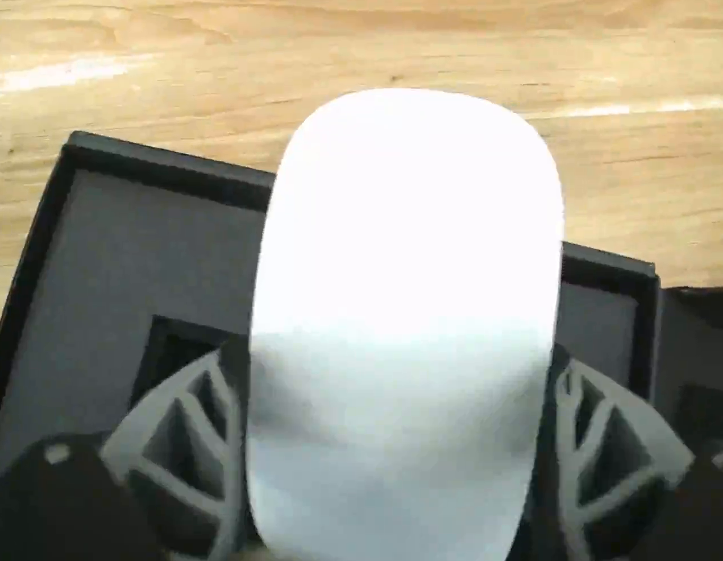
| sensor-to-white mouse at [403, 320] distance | 4.0 inches |
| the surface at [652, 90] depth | 14.6 inches |
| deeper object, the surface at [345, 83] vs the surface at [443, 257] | The surface at [345, 83] |
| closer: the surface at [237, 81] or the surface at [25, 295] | The surface at [25, 295] |
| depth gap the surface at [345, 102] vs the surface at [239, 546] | 1.3 inches |
